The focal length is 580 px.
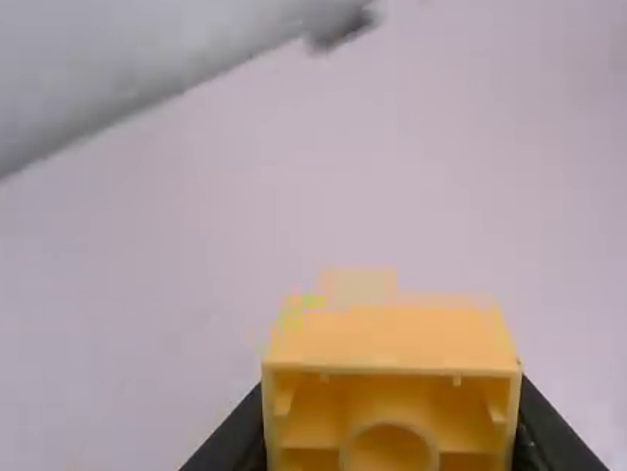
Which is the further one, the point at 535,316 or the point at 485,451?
the point at 535,316

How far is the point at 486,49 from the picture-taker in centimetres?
43.2

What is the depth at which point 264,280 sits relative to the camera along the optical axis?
364 mm

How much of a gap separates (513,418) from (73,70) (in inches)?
17.46

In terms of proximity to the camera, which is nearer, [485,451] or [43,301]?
[485,451]

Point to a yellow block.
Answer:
[392,345]

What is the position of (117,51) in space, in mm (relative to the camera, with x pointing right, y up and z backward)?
(-146, 139, -445)

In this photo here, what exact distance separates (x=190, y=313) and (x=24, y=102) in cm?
21.5

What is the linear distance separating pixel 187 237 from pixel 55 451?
136 mm

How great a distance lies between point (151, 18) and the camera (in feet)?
1.430

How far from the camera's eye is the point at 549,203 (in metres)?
0.364

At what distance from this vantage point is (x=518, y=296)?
33.9 centimetres

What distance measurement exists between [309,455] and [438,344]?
0.92 inches

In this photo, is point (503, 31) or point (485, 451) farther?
point (503, 31)

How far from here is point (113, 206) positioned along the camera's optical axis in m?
0.401

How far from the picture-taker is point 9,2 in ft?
1.253

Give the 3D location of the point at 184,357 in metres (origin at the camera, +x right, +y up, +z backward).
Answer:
(-0.072, -0.069, -0.348)

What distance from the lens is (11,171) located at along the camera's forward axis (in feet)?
1.418
